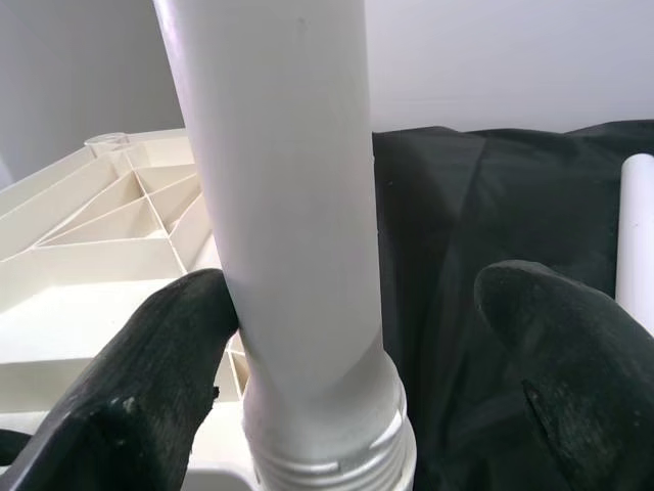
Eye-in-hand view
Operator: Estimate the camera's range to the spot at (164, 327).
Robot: about 7 cm
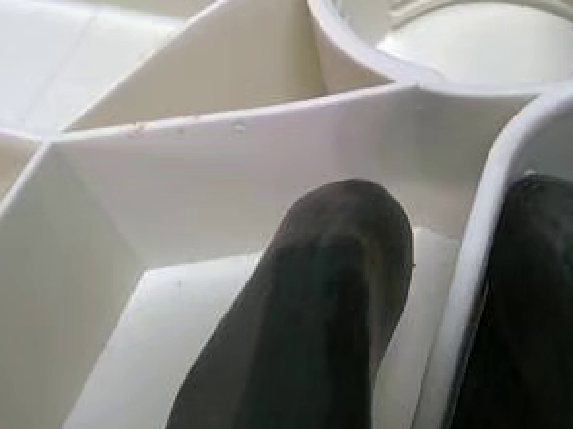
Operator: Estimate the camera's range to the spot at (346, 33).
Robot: about 11 cm
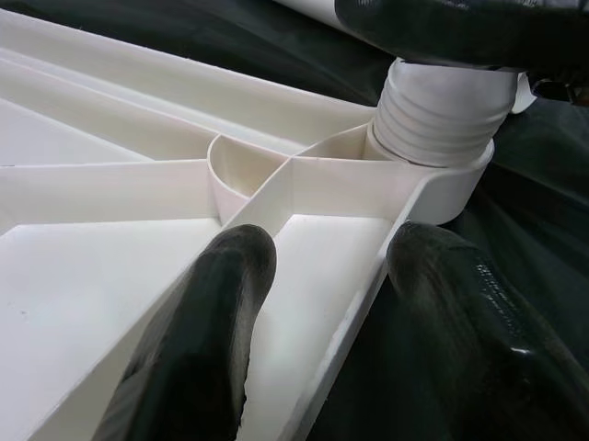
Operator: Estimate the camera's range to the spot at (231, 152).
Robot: about 20 cm
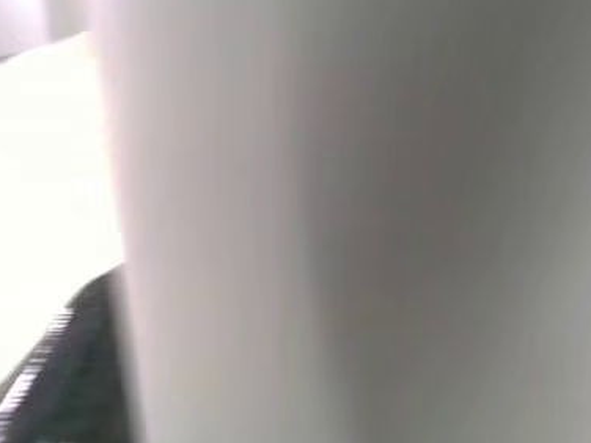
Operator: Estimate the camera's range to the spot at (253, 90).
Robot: about 5 cm
